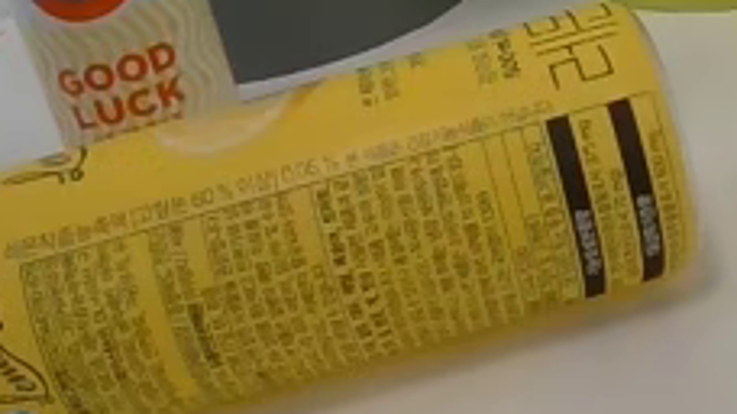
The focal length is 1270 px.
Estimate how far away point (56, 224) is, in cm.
25.7
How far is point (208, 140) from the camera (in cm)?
26.7
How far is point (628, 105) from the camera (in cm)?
26.1
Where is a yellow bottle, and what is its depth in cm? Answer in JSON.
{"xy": [299, 263], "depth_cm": 25.6}
